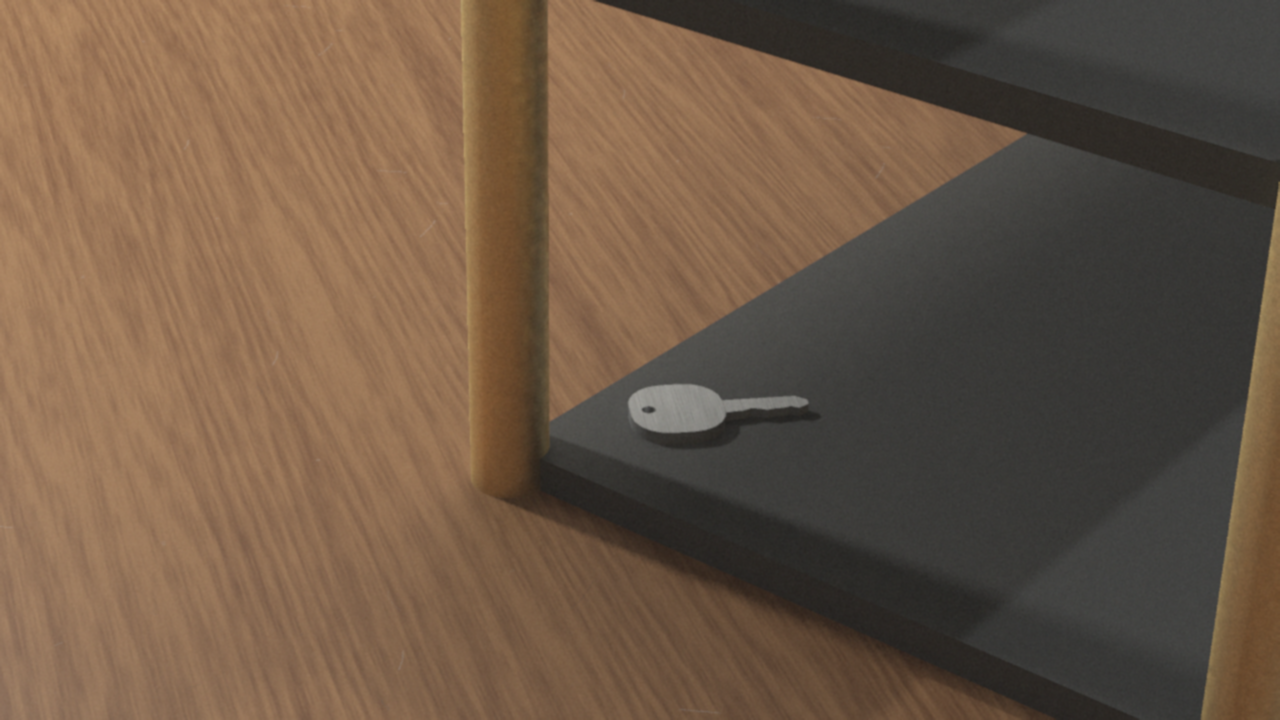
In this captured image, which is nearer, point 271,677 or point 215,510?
point 271,677

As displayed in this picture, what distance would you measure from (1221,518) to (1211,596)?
38mm

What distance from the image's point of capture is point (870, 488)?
2.276ft

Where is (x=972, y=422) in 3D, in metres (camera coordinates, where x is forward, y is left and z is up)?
(0.725, -0.093, -0.017)

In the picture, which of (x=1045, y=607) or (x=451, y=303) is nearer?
(x=1045, y=607)

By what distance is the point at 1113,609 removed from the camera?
0.645 meters

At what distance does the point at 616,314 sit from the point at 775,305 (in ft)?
0.166

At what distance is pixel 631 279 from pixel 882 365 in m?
0.103

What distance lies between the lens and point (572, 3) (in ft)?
3.372

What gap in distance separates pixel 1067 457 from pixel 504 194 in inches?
6.79

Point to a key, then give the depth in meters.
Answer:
(698, 412), 0.720 meters

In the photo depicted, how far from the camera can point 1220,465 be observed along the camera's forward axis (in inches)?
27.82

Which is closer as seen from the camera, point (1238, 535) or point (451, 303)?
point (1238, 535)

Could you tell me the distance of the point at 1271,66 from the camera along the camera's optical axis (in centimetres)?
57.2

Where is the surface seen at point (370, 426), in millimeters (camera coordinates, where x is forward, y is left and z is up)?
(739, 77, -19)

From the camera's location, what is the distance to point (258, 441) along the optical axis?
0.731 meters

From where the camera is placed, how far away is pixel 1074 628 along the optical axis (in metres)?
0.638

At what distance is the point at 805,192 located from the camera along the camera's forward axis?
87.8 centimetres
